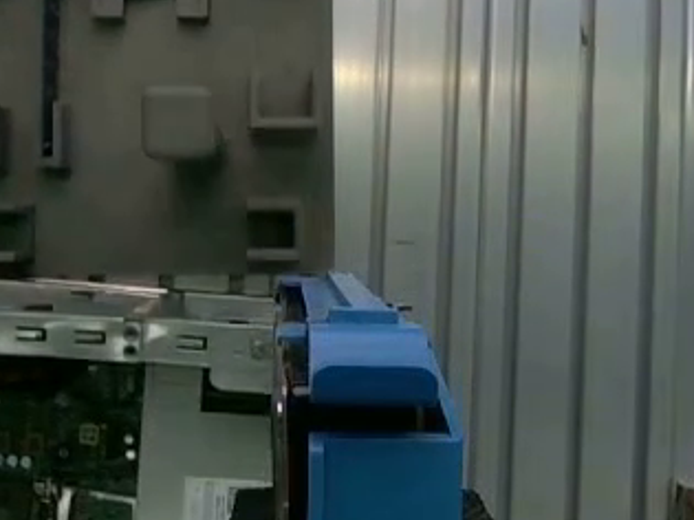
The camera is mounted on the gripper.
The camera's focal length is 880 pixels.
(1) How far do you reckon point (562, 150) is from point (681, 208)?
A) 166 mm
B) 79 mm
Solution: B
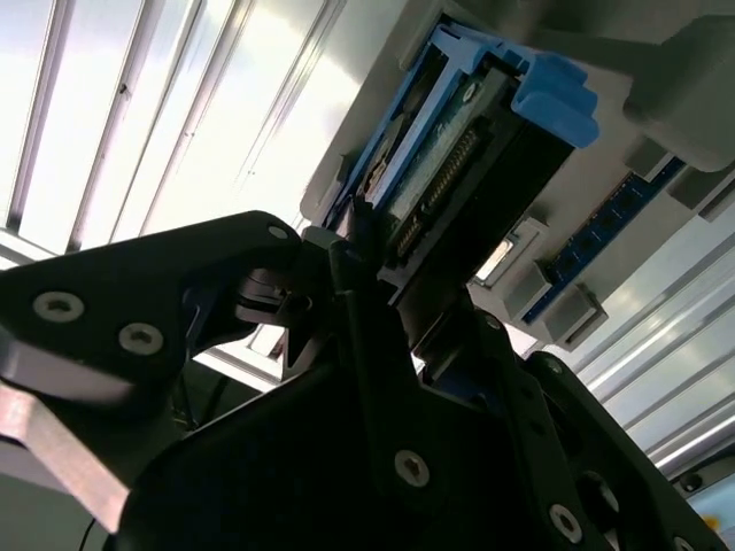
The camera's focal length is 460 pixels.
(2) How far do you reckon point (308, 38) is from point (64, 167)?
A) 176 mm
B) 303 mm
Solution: A
